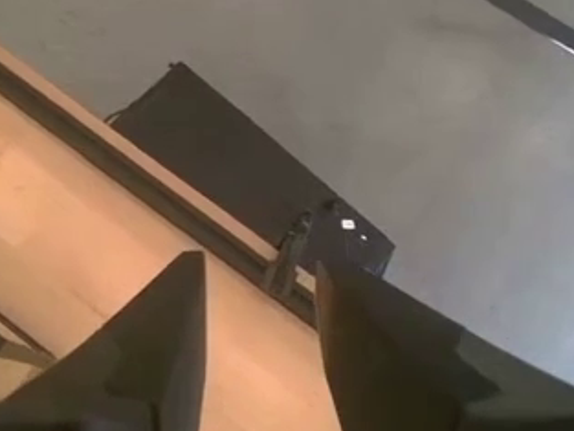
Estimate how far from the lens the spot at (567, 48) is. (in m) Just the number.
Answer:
1.80
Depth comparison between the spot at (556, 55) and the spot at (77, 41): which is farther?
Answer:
spot at (556, 55)
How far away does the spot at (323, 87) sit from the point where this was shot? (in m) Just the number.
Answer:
1.62
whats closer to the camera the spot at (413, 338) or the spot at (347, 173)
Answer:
spot at (413, 338)
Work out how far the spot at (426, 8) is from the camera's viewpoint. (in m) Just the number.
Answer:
1.76
